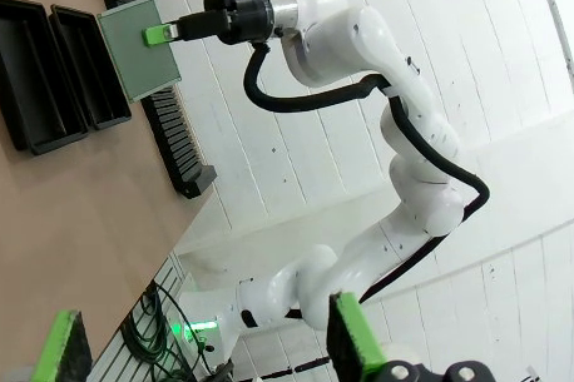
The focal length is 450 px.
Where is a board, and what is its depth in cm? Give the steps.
Pixel: (137, 50)
Edge pixels: (123, 5), (155, 92)
Size in the image = sqrt((155 - 123)^2 + (92 - 5)^2) = 93 px
True size ≈ 11.9 cm
Depth = focal length * true size / size in the image = 450 * 11.9 / 93 = 57.6 cm
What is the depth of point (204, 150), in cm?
213.4
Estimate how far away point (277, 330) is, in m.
2.147
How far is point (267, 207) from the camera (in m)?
2.127
